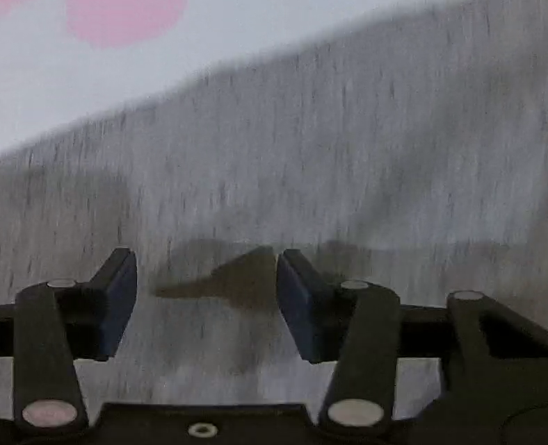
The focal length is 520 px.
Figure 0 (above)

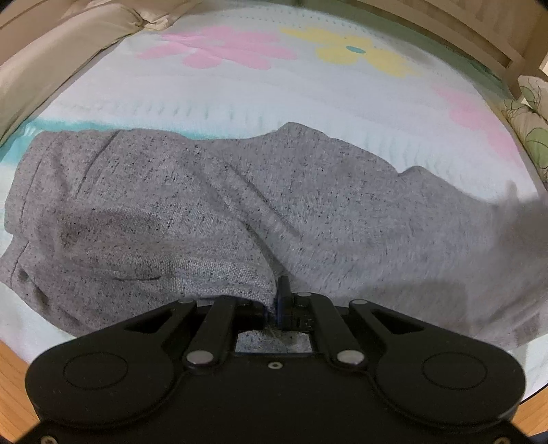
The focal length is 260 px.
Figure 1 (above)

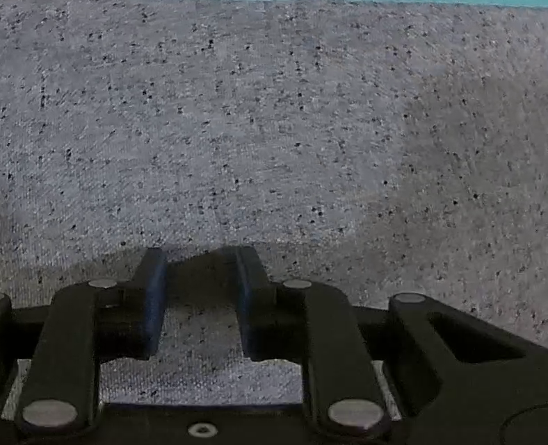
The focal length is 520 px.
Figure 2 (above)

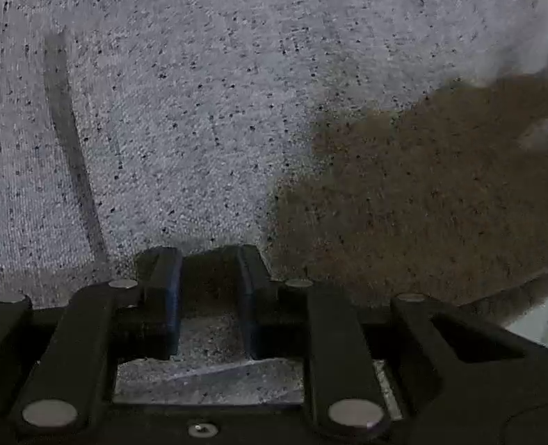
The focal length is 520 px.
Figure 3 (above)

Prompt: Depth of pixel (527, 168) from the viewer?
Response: 198 mm.

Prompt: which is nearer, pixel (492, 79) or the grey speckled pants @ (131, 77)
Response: The grey speckled pants @ (131, 77).

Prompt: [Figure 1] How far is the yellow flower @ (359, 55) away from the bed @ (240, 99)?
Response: 391 mm.

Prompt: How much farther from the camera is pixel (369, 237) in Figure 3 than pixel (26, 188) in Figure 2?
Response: 23 mm.

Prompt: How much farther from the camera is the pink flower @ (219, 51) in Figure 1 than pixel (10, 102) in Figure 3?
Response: 245 mm.

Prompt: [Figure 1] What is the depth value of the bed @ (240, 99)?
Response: 325 mm.

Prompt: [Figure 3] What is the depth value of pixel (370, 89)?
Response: 188 mm.

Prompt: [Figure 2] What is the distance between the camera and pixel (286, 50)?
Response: 179 mm.

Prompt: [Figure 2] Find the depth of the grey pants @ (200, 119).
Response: 170 mm.

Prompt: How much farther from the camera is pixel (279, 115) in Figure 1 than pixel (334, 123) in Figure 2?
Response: 144 mm.

